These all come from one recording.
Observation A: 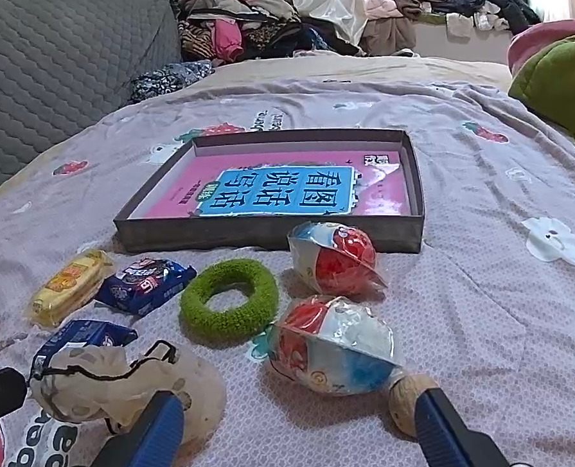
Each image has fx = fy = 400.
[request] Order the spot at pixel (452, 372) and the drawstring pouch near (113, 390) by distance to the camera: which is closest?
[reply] drawstring pouch near (113, 390)
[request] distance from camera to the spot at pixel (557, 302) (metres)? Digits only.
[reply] 0.240
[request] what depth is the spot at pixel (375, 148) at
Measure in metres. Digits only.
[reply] 0.509
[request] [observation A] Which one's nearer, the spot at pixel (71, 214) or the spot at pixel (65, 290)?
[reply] spot at pixel (65, 290)
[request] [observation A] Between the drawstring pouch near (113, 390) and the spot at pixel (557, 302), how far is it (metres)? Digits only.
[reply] 0.294
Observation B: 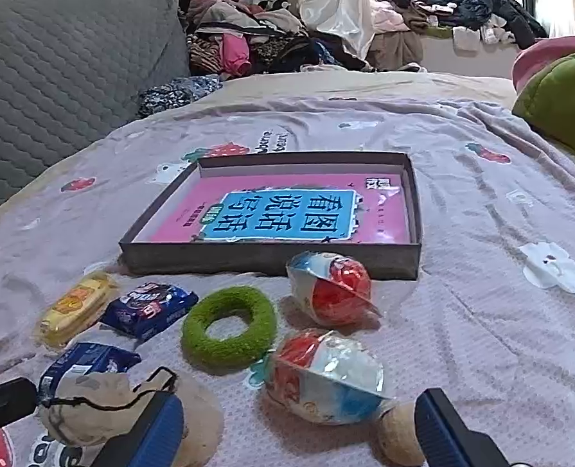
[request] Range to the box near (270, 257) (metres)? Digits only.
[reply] 0.357
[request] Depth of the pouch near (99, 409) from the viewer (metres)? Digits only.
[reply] 0.151
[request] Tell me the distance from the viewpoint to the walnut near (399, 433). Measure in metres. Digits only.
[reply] 0.176
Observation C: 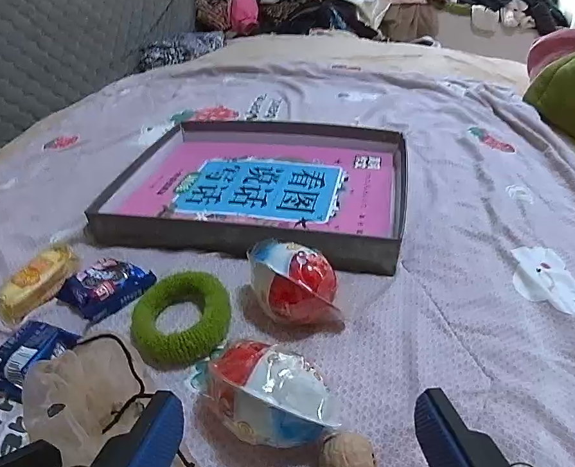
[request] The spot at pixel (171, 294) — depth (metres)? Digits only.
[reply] 0.277
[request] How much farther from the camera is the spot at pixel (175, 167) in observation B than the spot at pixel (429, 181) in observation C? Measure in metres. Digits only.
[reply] 0.209
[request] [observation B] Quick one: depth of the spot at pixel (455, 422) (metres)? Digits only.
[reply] 0.087
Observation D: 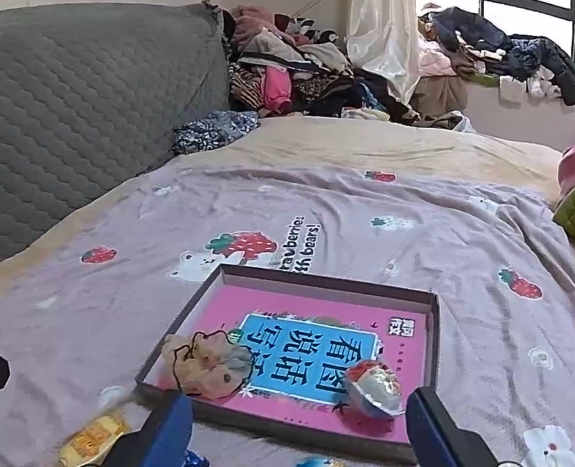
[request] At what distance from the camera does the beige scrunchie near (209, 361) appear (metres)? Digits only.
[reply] 0.386
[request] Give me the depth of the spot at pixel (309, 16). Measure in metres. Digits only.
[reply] 2.395
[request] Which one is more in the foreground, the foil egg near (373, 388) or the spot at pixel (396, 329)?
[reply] foil egg near (373, 388)
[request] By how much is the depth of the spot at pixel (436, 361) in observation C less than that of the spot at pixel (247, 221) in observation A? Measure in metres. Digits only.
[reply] 0.123
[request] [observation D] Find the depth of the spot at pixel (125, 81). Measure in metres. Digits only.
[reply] 1.116
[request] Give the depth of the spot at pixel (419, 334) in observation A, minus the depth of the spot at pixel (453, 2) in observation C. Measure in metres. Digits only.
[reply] -1.973
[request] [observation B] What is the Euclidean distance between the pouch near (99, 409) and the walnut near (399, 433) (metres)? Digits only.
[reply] 0.147
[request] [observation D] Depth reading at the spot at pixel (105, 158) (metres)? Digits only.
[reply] 1.047
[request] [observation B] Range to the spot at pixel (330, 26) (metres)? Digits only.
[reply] 2.154
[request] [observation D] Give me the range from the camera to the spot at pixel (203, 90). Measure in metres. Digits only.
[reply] 1.535
